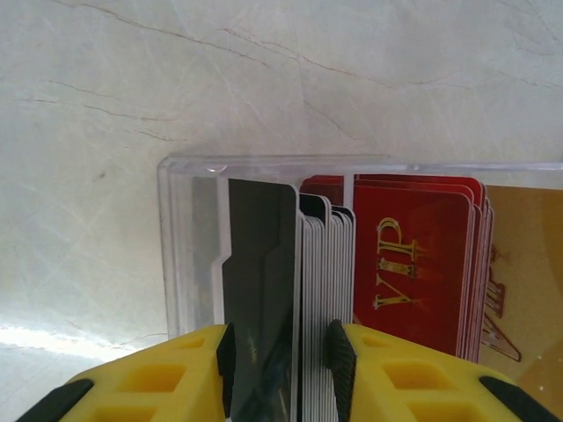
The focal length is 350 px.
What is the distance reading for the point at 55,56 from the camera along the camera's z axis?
11.3 cm

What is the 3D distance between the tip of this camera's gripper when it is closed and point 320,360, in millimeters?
12

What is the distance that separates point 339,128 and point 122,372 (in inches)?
4.54

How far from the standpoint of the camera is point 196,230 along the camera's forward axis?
13.4 centimetres

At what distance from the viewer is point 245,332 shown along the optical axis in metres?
0.10

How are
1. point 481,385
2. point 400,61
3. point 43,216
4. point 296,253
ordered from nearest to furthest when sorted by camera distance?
point 481,385, point 296,253, point 43,216, point 400,61

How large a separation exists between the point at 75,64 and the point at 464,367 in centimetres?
13.9

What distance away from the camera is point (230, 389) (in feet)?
0.29

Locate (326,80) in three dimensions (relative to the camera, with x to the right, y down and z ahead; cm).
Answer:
(2.0, -5.3, 13.8)

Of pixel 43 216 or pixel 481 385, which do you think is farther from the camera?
pixel 43 216

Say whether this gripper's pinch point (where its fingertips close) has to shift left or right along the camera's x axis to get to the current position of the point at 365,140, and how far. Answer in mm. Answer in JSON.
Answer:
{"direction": "right", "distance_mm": 36}

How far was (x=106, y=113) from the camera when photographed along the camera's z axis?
0.391ft

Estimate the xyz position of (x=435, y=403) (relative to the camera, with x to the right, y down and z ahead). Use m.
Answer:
(0.026, 0.032, 0.057)

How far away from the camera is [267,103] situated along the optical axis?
13.4 centimetres

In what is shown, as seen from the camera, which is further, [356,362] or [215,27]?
[215,27]

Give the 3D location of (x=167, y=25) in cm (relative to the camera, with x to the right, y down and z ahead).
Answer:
(-3.8, -6.5, 12.0)

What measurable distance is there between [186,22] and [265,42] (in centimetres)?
2.9

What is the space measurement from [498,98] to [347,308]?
13.4cm

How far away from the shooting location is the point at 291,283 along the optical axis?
0.280 feet

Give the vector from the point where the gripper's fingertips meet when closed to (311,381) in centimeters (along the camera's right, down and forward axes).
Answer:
(0.8, 1.0, 0.0)

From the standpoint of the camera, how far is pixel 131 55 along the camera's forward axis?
0.12m

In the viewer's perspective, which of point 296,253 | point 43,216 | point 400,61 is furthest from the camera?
point 400,61

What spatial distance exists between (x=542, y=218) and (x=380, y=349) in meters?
0.06

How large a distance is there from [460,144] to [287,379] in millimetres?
133

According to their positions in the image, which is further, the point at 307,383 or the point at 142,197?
the point at 142,197

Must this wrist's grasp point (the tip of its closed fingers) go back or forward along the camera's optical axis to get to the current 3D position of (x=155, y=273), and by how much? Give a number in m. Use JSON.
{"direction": "forward", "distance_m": 0.040}

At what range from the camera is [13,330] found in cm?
12.2
